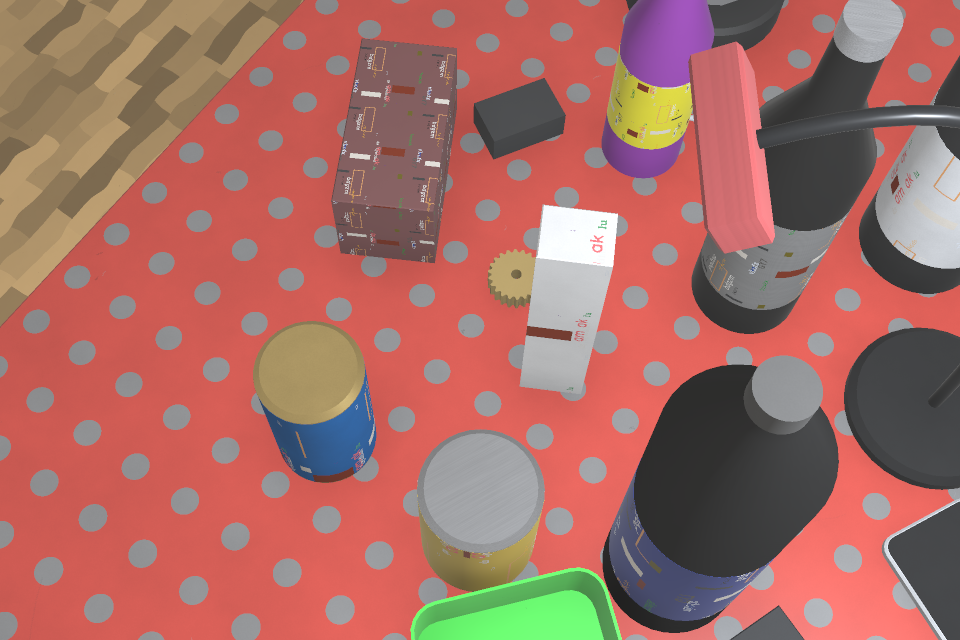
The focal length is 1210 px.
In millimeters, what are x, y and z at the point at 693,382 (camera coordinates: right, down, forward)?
(103, 30, 587)

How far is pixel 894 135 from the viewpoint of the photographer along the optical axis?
937 millimetres

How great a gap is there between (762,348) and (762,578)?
164 millimetres

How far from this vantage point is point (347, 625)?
2.533ft

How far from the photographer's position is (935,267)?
0.843 metres

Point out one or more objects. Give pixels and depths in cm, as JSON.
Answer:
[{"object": "gear", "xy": [506, 276], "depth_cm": 86.3}, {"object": "can", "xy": [479, 508], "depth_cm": 69.3}]

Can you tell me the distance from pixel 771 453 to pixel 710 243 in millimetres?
305

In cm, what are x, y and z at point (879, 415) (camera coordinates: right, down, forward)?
(27.0, 6.5, 82.0)

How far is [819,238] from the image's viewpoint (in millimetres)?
741

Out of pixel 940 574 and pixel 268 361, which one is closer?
pixel 268 361

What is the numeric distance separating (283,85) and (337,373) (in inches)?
12.76

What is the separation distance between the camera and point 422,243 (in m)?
0.856

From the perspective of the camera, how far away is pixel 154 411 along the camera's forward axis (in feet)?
2.725

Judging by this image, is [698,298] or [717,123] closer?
[717,123]

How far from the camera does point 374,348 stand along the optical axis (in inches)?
33.59

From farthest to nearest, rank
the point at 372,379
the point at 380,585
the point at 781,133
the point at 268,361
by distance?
1. the point at 372,379
2. the point at 380,585
3. the point at 268,361
4. the point at 781,133

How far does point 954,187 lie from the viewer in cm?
76.4

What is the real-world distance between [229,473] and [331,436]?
0.119 metres
